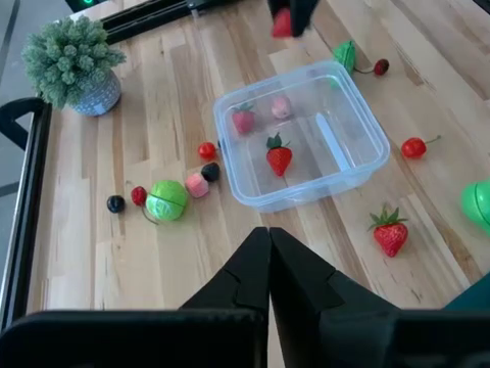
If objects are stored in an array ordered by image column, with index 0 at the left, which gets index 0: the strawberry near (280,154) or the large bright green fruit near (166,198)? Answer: the large bright green fruit
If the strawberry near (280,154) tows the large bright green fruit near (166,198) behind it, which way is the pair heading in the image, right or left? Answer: right
